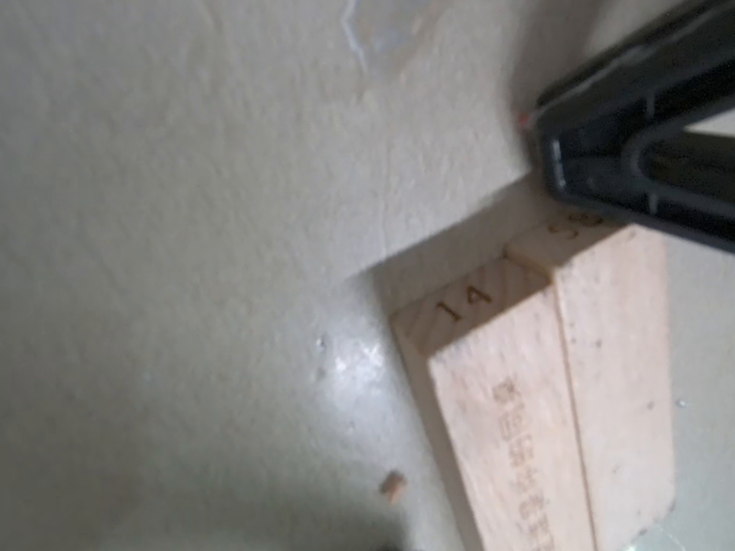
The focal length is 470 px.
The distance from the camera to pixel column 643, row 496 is 10.2 cm.
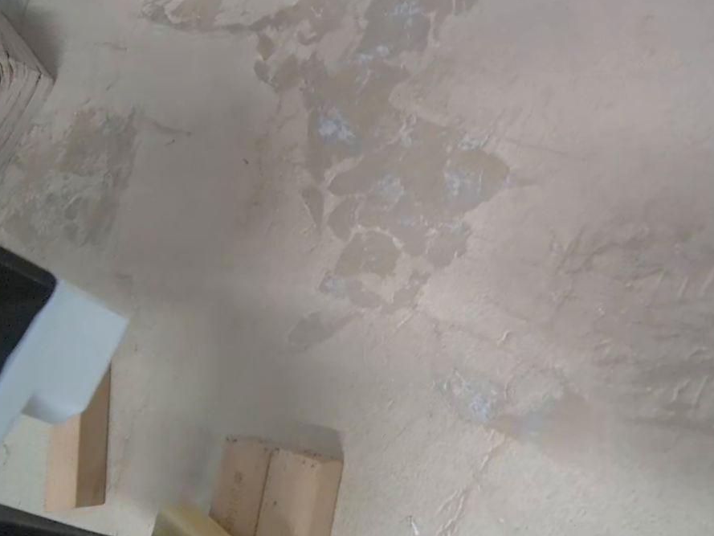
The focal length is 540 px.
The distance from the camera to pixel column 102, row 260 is 32.8 cm.
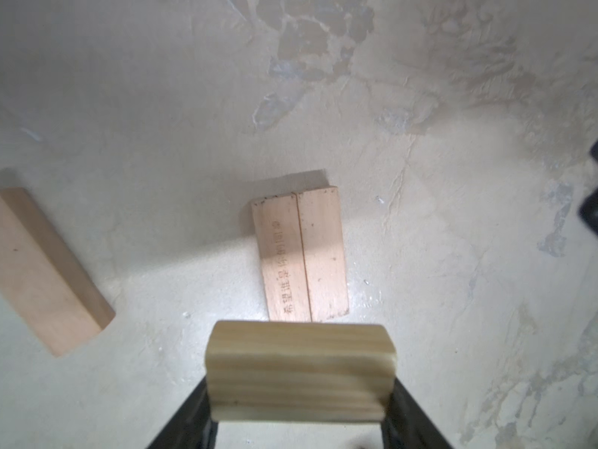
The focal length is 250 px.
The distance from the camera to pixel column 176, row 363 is 15.5 cm.
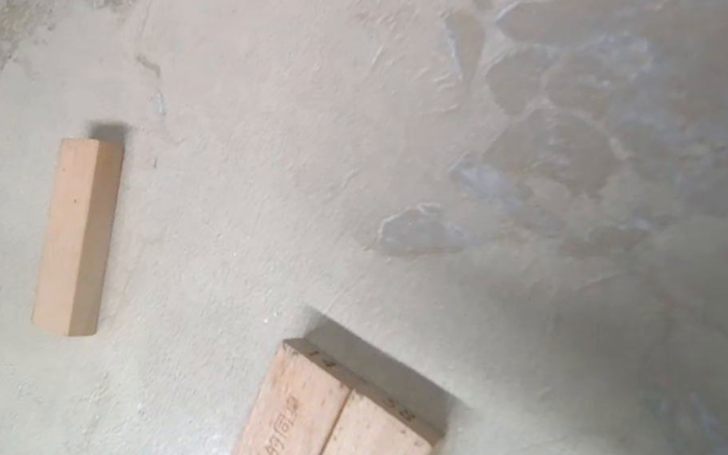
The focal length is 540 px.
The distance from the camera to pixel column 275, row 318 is 18.2 cm.
